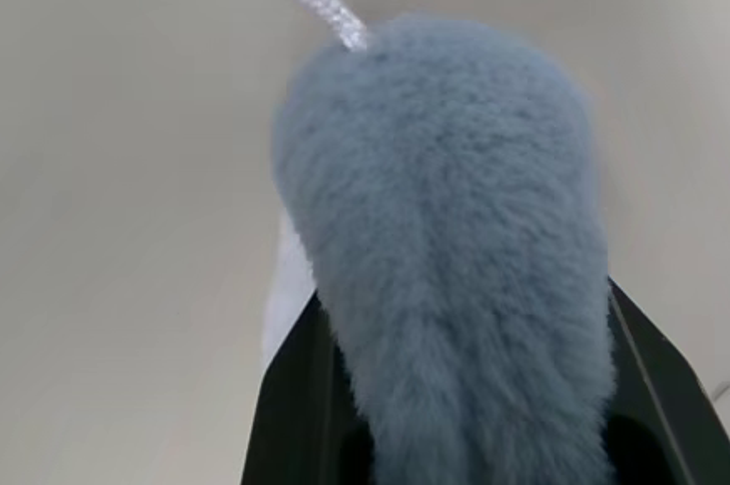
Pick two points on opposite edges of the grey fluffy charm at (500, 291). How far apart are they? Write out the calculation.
Actual size ≈ 2.9 cm
Opposite edges: (328, 314), (607, 278)
Size in pixels = sqrt((607 - 328)^2 + (314 - 278)^2) = 281 px
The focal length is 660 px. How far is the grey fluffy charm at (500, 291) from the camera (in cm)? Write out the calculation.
Distance from the camera = focal length * actual size / size in pixels = 660 * 2.9 / 281 = 6.8 cm
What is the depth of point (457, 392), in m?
0.062
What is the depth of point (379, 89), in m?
0.072
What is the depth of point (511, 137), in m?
0.069
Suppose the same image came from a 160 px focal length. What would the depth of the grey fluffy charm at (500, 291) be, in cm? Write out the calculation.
Distance from the camera = focal length * actual size / size in pixels = 160 * 2.9 / 281 = 1.7 cm
